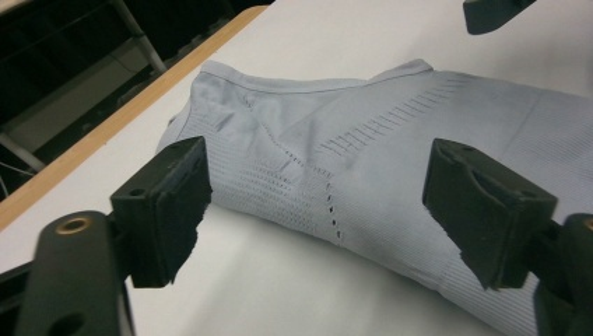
- more remote of the point at 234,30 and the point at 448,53: The point at 234,30
- the point at 515,137 depth estimate: 171mm
- the point at 409,186 behind the point at 79,231 (depth): 90mm
- the point at 435,284 z-depth: 130mm
